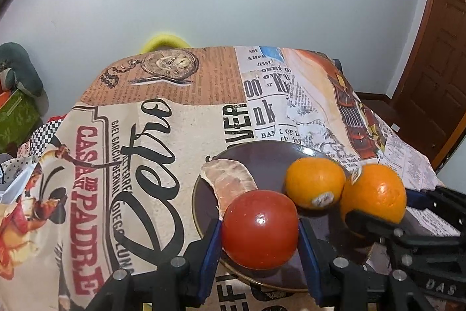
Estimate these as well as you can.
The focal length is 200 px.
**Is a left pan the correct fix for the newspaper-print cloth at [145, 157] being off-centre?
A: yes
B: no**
A: yes

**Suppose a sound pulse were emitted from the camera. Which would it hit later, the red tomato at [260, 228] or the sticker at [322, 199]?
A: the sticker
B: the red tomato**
A: the sticker

